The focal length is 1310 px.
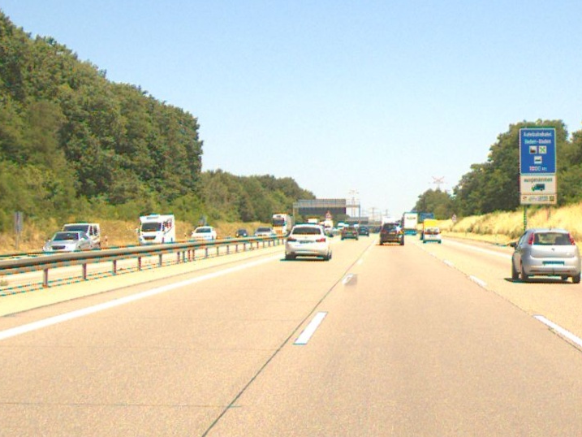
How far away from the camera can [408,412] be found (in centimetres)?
1091

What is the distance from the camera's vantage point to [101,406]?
1118 cm

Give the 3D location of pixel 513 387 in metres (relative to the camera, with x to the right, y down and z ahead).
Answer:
(2.14, 1.55, 12.53)

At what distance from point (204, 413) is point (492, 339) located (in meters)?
7.60

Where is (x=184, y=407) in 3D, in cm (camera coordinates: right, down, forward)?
(-88, 151, 1118)

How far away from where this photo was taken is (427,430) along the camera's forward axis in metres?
9.89

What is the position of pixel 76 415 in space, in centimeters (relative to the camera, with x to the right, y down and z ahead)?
(-170, 150, 1069)

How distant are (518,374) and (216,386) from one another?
3.24m

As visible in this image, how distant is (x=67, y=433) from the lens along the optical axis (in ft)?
32.2

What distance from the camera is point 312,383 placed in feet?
42.0

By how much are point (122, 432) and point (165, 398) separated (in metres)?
1.94

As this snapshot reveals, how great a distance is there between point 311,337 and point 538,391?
19.9ft

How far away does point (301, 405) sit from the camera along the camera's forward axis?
1119 centimetres

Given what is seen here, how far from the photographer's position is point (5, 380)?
13.0 meters

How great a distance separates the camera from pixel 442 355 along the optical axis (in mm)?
15549

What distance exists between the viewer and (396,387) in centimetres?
1249

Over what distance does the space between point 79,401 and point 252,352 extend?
449cm

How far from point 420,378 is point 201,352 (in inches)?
138
